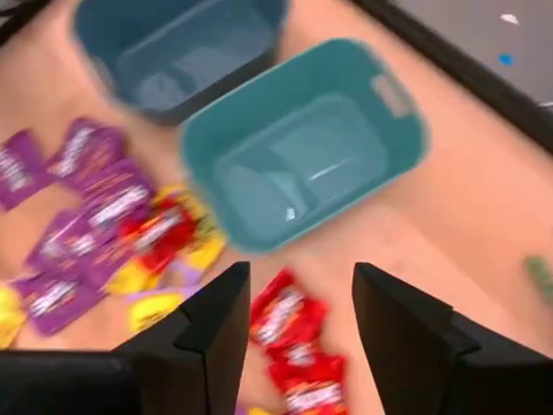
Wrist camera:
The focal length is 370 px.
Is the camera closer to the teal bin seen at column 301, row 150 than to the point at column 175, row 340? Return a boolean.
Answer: False
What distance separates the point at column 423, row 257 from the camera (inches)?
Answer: 15.2 inches
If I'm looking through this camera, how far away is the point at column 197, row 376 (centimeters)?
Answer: 5.2 centimeters
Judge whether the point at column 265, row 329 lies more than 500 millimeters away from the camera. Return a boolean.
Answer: False
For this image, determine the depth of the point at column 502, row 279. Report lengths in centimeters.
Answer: 37.8 centimeters
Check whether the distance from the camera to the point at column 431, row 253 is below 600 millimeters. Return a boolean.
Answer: True
